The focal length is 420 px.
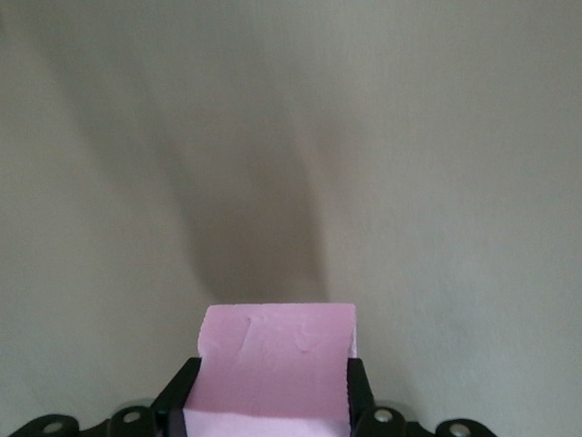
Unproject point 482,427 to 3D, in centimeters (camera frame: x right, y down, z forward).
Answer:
(4.9, 5.4, 10.3)

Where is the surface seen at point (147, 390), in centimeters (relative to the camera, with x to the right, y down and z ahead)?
(-9.6, 11.6, 27.4)

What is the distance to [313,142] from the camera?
0.705 ft

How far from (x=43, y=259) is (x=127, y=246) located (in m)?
0.057

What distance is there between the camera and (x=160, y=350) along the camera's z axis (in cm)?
26.4

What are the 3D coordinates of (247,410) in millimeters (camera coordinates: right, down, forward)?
(-14, 60, 127)

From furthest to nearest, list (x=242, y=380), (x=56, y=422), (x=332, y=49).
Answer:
1. (x=332, y=49)
2. (x=242, y=380)
3. (x=56, y=422)

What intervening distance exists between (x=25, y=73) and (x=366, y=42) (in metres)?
0.178

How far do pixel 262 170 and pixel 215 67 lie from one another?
0.056m

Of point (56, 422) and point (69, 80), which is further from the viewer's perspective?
point (69, 80)

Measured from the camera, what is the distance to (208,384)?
5.39 inches

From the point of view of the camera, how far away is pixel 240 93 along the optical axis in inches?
8.37

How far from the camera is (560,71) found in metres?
0.192

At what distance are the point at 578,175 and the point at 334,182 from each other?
4.78 inches

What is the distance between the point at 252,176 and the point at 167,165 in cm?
4.7

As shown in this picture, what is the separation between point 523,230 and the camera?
214mm

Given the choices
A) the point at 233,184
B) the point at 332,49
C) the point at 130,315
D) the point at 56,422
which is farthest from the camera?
the point at 130,315

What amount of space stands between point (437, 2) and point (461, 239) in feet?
0.381

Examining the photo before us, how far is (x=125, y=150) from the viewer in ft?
0.750

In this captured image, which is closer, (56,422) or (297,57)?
(56,422)

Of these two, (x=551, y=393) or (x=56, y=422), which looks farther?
(x=551, y=393)

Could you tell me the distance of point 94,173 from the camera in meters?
0.235

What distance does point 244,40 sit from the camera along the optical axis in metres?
0.206
